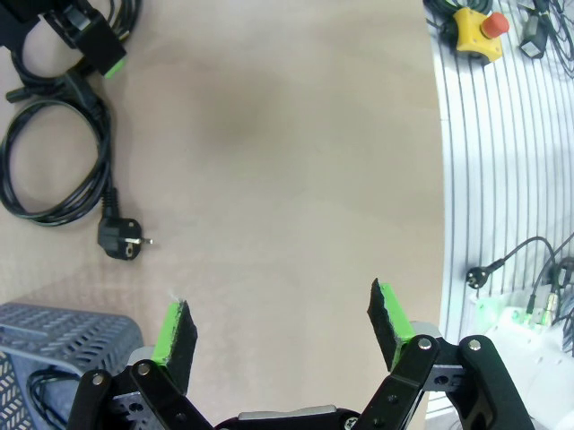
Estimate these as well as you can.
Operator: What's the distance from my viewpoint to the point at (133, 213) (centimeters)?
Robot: About 28.2 cm.
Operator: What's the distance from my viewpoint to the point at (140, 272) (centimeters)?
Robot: About 28.6 cm.
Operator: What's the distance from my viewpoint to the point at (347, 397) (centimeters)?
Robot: About 31.4 cm.
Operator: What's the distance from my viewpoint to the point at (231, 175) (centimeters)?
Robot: About 28.9 cm.
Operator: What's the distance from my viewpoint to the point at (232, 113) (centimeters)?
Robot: About 28.5 cm.
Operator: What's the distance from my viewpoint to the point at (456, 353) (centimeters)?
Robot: About 8.9 cm.
